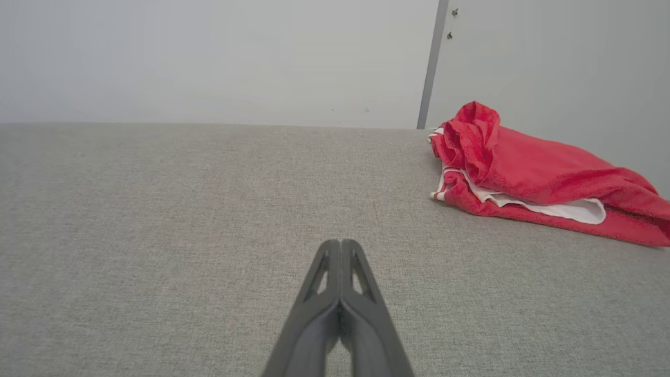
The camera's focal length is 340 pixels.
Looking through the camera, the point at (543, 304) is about 9 inches away.
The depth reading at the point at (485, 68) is 25 inches.
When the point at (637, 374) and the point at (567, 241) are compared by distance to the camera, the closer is the point at (637, 374).
